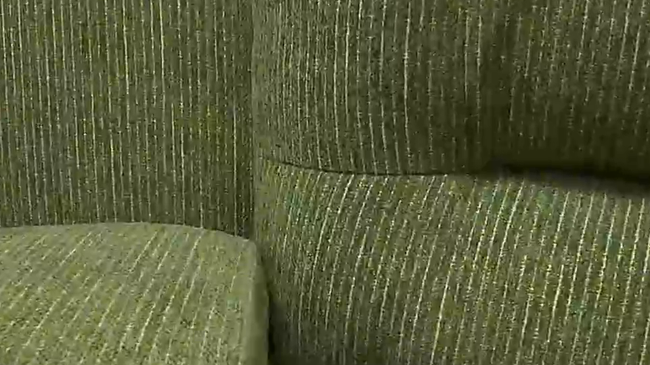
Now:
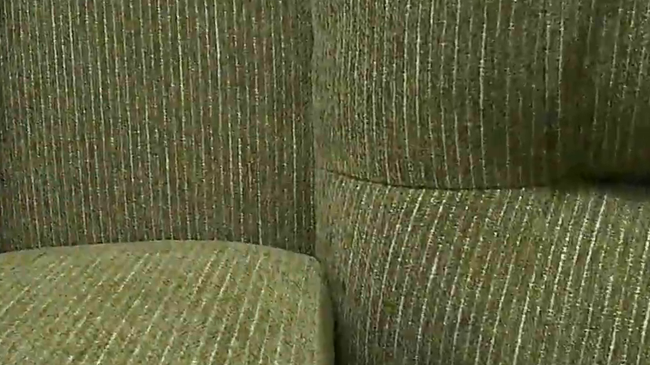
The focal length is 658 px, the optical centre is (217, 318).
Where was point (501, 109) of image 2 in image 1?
[424, 99]
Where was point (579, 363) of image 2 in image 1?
[496, 336]
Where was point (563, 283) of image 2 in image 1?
[481, 262]
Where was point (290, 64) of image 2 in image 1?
[231, 57]
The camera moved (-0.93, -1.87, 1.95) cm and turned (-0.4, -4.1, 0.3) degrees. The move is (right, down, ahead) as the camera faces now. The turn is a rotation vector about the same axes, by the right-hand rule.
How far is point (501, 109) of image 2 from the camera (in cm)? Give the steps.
In image 1: (424, 99)
Lens distortion: too large to triangulate
Depth ~ 37.9 cm
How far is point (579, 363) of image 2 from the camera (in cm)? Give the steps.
In image 1: (496, 336)
Lens distortion: too large to triangulate
Depth ~ 37.2 cm
